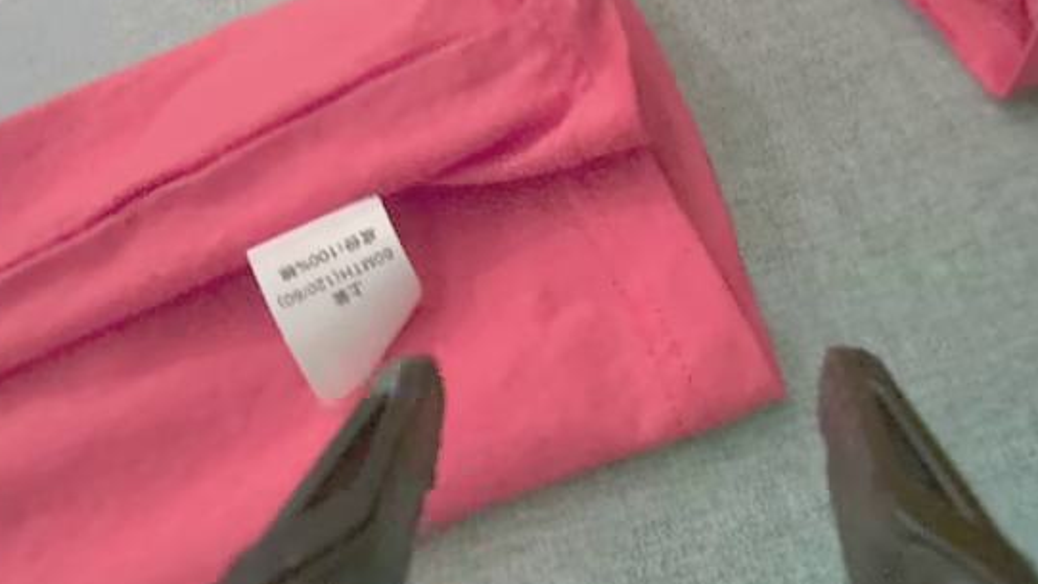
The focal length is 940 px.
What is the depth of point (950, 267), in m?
0.154
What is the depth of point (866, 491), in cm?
8.6
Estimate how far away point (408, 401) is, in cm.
9.7
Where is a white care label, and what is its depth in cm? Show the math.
Pixel: (334, 290)
Edge pixels: (281, 331), (413, 269)
Apparent size = √((413 − 281)² + (331 − 269)²) = 146 px
Physical size ≈ 2.5 cm
Distance = focal length × physical size ÷ apparent size = 940 × 2.5 ÷ 146 = 16.1 cm
